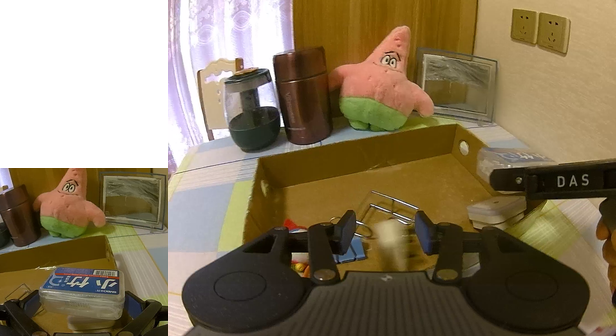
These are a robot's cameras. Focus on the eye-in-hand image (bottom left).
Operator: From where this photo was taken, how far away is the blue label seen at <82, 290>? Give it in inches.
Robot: 4.5
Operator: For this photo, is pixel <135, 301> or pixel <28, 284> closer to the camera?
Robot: pixel <135, 301>
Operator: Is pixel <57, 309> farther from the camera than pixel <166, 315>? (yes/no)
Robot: Yes
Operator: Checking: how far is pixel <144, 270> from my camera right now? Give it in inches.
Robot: 11.9
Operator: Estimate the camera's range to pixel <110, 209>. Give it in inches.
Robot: 18.3
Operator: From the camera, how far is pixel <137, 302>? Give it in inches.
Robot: 3.8
